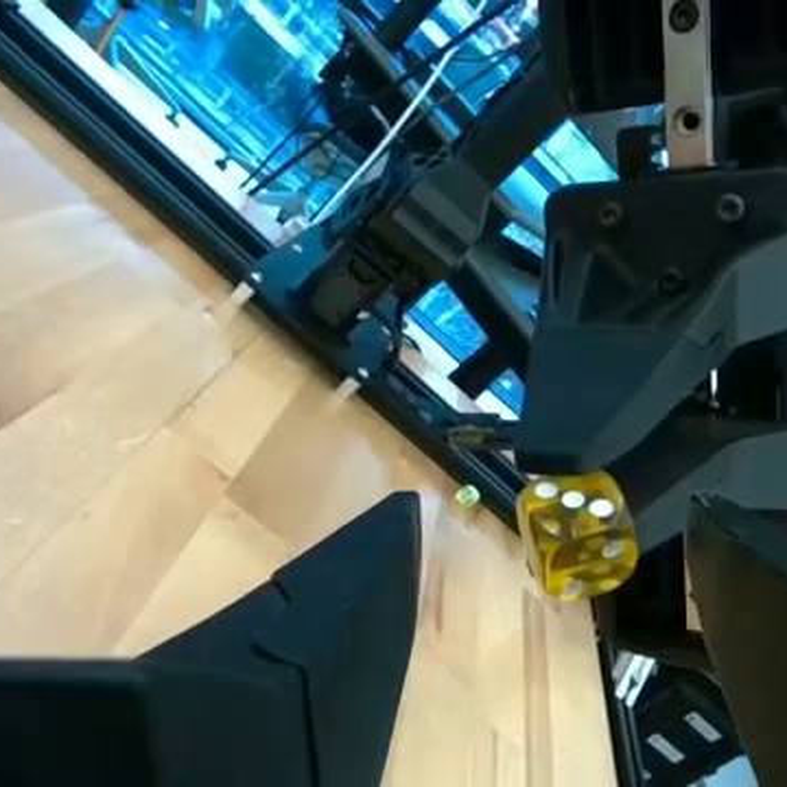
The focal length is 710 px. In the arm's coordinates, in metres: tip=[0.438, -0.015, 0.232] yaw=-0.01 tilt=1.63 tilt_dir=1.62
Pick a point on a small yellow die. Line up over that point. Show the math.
Small yellow die: at (573, 536)
Going straight down, the gripper lands at: (548, 524)
Error right in the picture ≈ 0.001 m
Error up in the picture ≈ -0.006 m
Picture right, in the arm's axes = (cos(yaw), sin(yaw)) = (cos(-0.01), sin(-0.01)) = (1.000, -0.010)
Picture up, in the arm's axes = (-sin(yaw), cos(yaw)) = (0.010, 1.000)
Move = error right * picture right + error up * picture up = 0.001 * (1.000, -0.010) + (-0.006) * (0.010, 1.000) = (0.001, -0.006) m
Goal = tip + move = (0.438, -0.015) + (0.001, -0.006) = (0.439, -0.021) m
Length of the move = sqrt(0.001^2 + (-0.006)^2) = 0.006 m
Lined up before moving (within 0.02 m)? 0.006 < 0.02, so yes
